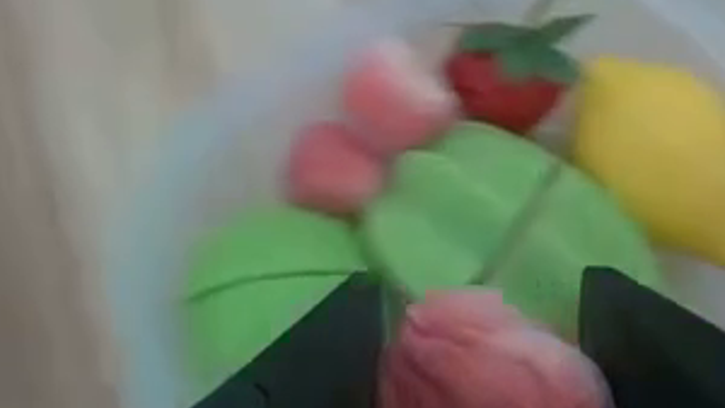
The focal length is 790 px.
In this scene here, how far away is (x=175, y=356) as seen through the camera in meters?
0.17

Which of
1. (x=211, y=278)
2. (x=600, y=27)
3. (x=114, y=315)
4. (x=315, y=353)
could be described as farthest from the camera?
(x=114, y=315)

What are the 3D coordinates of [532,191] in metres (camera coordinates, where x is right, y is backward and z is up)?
(0.040, -0.180, 0.003)

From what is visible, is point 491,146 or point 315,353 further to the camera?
point 491,146

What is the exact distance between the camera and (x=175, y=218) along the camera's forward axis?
0.18 metres

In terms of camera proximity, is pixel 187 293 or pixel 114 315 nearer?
pixel 187 293

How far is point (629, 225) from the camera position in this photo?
7.31 inches

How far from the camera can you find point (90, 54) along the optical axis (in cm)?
24.1

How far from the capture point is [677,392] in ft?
0.24

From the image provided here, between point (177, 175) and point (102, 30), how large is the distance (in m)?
0.08

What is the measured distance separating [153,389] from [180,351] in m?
0.01

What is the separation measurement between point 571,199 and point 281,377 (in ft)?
0.40

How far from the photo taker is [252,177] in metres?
0.20

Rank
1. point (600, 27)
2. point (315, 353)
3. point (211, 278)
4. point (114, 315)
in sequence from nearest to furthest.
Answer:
point (315, 353) → point (211, 278) → point (600, 27) → point (114, 315)

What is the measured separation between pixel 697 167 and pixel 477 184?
54 mm

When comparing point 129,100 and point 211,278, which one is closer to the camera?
point 211,278

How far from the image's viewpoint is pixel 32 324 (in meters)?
0.22

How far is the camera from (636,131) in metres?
0.19

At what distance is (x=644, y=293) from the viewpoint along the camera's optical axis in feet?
0.31

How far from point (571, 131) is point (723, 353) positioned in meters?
0.13

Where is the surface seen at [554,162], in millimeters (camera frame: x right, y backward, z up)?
(47, -188, 10)

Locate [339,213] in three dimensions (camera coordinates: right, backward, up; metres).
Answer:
(-0.005, -0.195, -0.002)

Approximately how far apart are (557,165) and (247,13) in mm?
112
